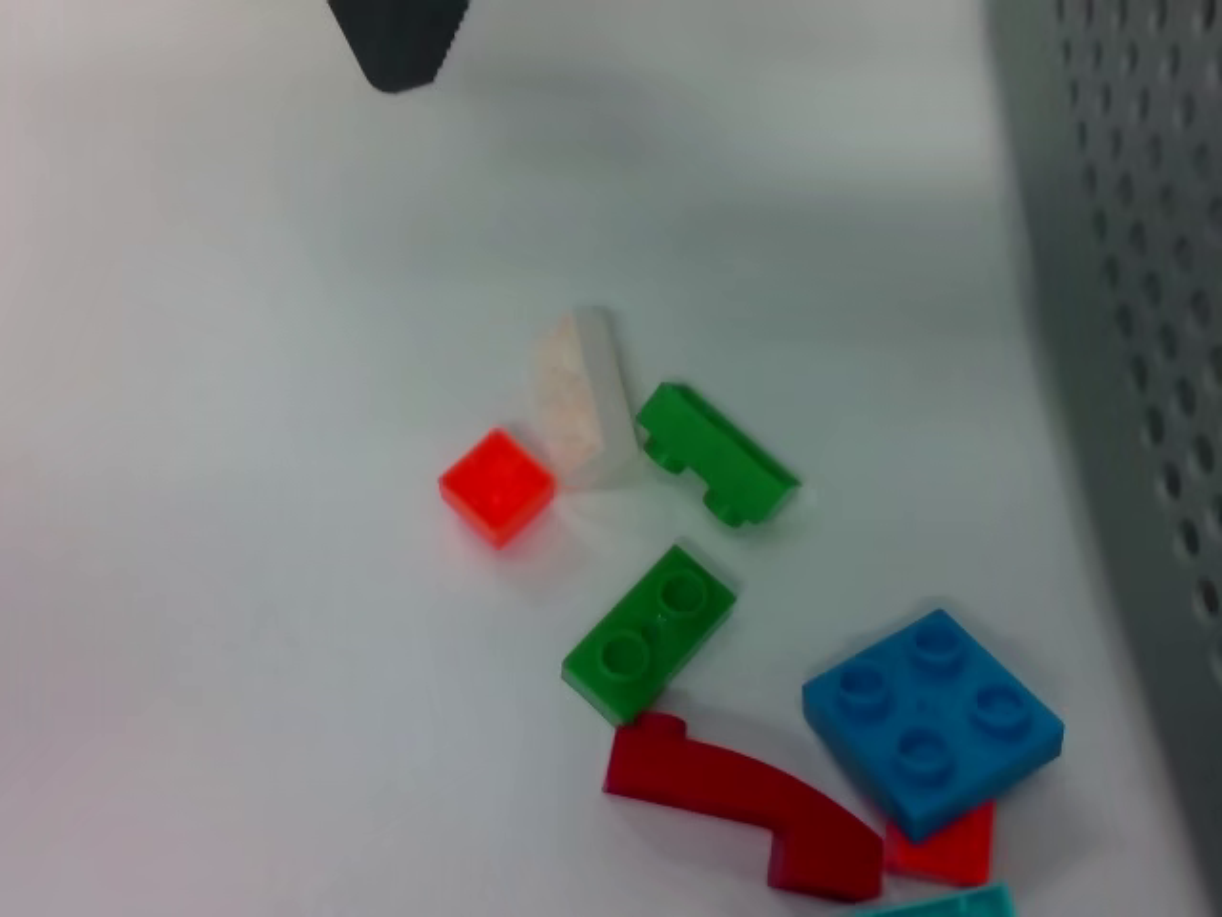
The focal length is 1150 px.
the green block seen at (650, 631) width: 16 millimeters
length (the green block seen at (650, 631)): 33 millimeters
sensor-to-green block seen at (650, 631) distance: 210 millimeters
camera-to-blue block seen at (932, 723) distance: 199 millimeters
